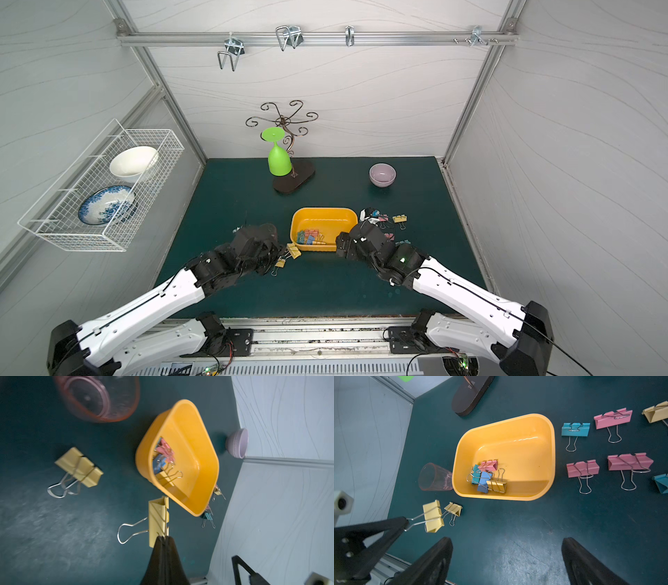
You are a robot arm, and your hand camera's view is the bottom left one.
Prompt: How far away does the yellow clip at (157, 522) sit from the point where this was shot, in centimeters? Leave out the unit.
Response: 10.2

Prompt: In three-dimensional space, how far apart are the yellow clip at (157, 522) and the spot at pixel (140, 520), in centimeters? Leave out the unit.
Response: 17.3

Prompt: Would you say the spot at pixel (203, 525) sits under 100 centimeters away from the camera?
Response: yes

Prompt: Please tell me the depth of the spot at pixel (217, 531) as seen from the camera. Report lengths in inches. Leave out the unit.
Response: 24.1

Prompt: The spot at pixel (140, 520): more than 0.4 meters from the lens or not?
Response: no

